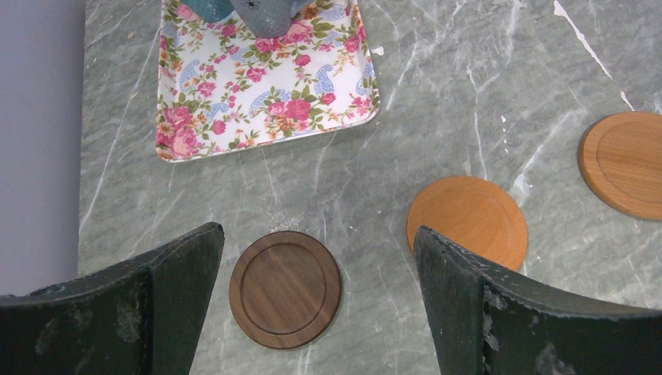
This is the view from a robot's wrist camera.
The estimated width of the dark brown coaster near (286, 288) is 89 millimetres.
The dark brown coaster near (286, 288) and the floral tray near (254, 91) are 194 millimetres apart.
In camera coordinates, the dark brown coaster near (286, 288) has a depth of 265 millimetres.
